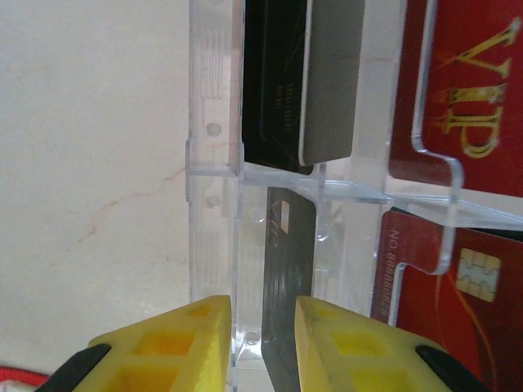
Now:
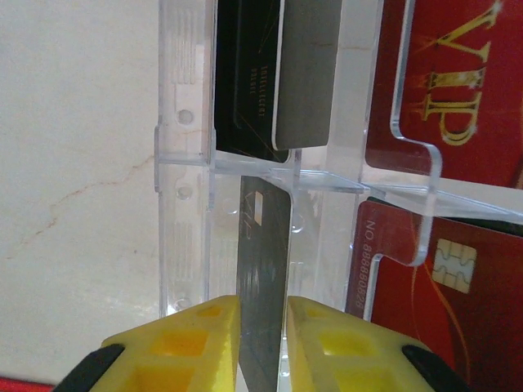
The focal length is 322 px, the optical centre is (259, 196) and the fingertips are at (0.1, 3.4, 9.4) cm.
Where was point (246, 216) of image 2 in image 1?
[273, 223]
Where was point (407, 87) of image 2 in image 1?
[428, 102]
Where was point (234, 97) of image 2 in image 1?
[261, 112]
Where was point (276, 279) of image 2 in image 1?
[302, 286]
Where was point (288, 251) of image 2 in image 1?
[313, 259]
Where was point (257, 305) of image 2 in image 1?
[284, 311]
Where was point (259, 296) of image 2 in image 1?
[286, 302]
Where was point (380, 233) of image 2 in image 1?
[403, 242]
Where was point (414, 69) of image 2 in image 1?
[435, 85]
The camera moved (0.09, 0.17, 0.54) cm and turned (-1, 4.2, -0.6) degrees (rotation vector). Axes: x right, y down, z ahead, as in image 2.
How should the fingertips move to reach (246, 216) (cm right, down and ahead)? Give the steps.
Match in image 1: (273, 223)
Lens distortion: small
With the camera's turn undone = (273, 223) rotated by (1, -4.2, 0.6) degrees = (249, 217)
Disparity in x = 249 - 246 = 3 px, too small to triangulate
Estimated depth ≈ 11.6 cm
Right of the camera = (x - centre x) · depth / focal length = (246 - 259) · 11.6 / 322 = -0.5 cm
Down from the camera = (y - centre y) · depth / focal length = (216 - 196) · 11.6 / 322 = 0.7 cm
From the fingertips = (right, down, depth) - fingertips = (-0.5, 0.7, 11.6) - (0.1, 3.4, 9.4) = (-0.6, -2.7, 2.2) cm
Between the fingers? no
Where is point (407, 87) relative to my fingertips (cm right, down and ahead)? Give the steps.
Match in image 1: (428, 102)
Lens distortion: small
With the camera's turn undone = (428, 102) rotated by (1, -4.2, 0.6) degrees = (401, 101)
Disparity in y = 101 - 87 = 14 px
Pixels from centre = 101 - 196 = -95 px
Depth = (focal length · move down - pixels from centre · move ahead) / disparity = (322 · 0.17 - (-95) · 0.54) / 14 = (54.74 - (-51.3)) / 14 = 106.04 / 14 = 7.6 cm
Right of the camera = (x - centre x) · depth / focal length = (407 - 259) · 7.6 / 322 = 3.5 cm
Down from the camera = (y - centre y) · depth / focal length = (87 - 196) · 7.6 / 322 = -2.6 cm
From the fingertips = (right, down, depth) - fingertips = (3.5, -2.6, 7.6) - (0.1, 3.4, 9.4) = (3.4, -6.0, -1.8) cm
Between the fingers? no
